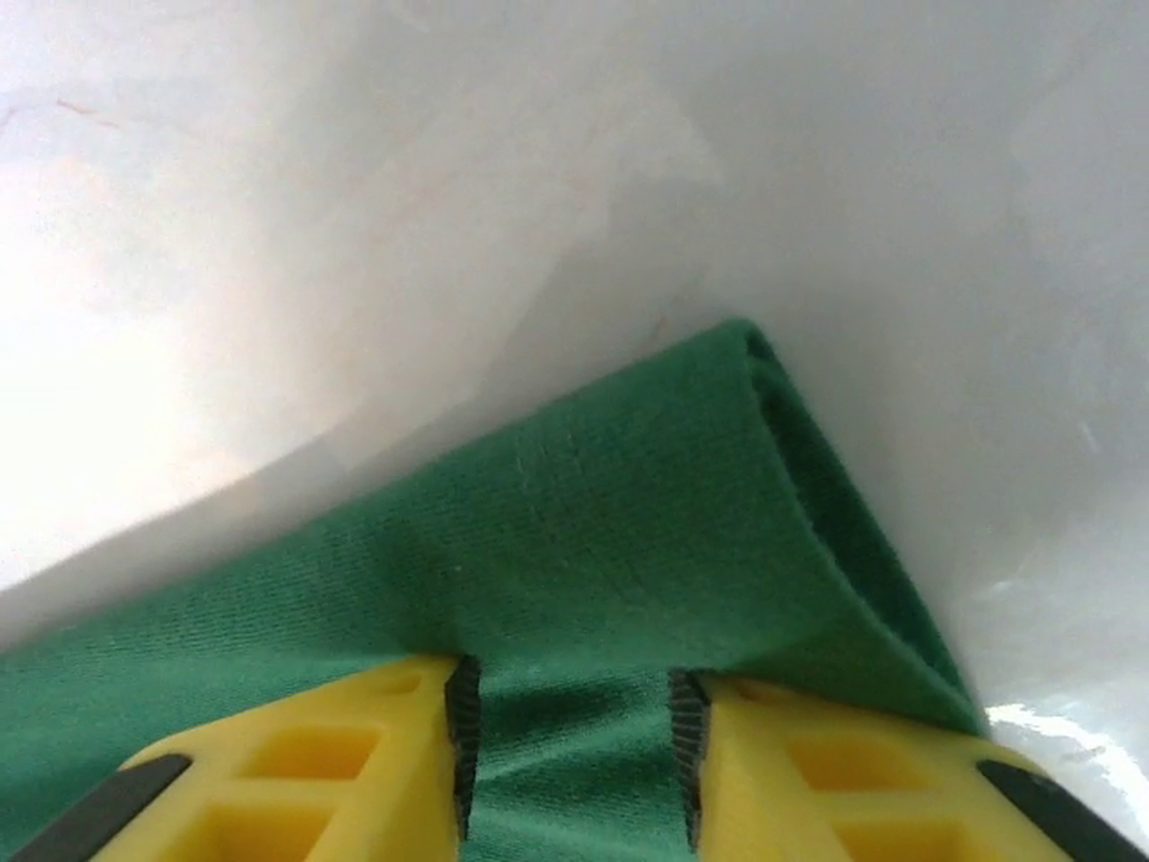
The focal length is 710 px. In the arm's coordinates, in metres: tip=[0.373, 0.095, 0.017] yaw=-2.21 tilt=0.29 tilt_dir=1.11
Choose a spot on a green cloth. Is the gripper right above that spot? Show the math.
Green cloth: pixel (668, 519)
Spot straight below the gripper: (581, 683)
Offset right in the picture ≈ 0.010 m
Offset up in the picture ≈ 0.034 m
Picture right, in the arm's axes = (cos(yaw), sin(yaw)) = (cos(-2.21), sin(-2.21)) = (-0.597, -0.803)
Picture up, in the arm's axes = (-sin(yaw), cos(yaw)) = (0.803, -0.597)
Move = offset right · picture right + offset up · picture up = 0.010 · (-0.597, -0.803) + 0.034 · (0.803, -0.597) = (0.021, -0.028) m
Goal = tip + move = (0.373, 0.095) + (0.021, -0.028) = (0.394, 0.067) m
Distance to move = √(0.021² + (-0.028)²) = 0.035 m
Lined up (within 0.02 m)? 0.035 ≥ 0.02, so no
